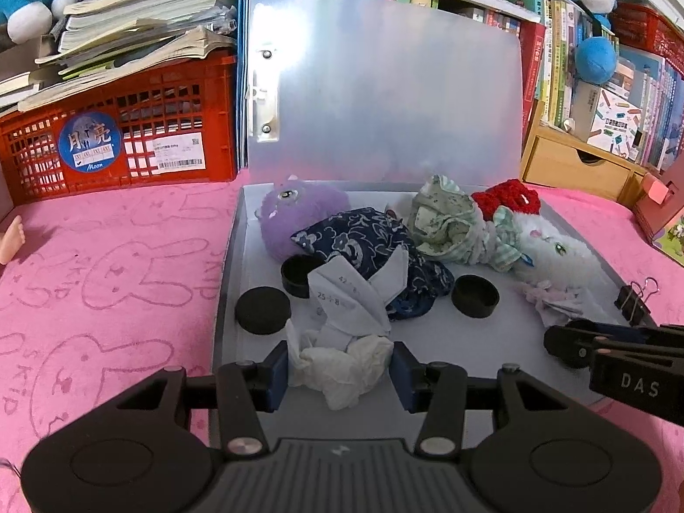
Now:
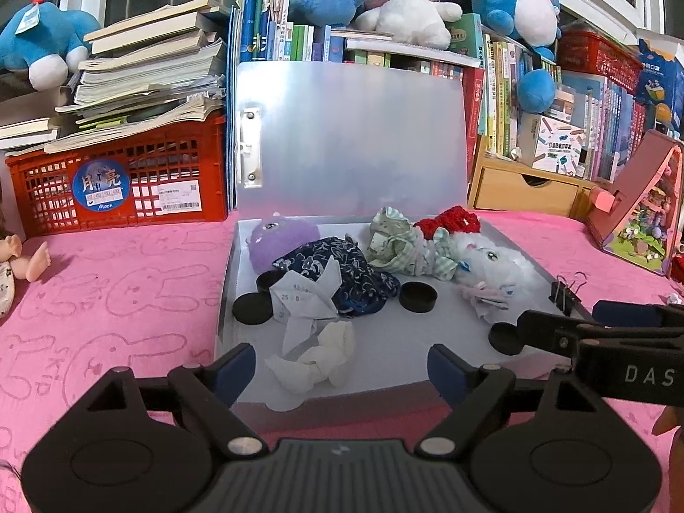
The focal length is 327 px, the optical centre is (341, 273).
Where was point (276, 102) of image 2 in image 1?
[298, 41]
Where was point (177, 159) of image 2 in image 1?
[177, 108]
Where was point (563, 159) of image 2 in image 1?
[618, 138]
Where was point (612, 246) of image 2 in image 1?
[660, 241]
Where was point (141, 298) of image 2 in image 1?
[123, 284]
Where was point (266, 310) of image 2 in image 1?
[282, 312]
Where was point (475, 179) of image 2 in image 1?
[527, 148]
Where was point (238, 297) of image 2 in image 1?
[243, 292]
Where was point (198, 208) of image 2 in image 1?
[202, 166]
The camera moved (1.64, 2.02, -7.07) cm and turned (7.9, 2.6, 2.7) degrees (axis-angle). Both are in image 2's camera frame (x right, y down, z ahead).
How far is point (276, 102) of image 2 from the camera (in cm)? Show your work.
Same point in image 1: (298, 41)
Lens distortion: too large to triangulate
Estimated depth ≈ 34.8 cm
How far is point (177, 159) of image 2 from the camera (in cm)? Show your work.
Same point in image 1: (177, 108)
Lens distortion: too large to triangulate
Estimated depth ≈ 35.9 cm
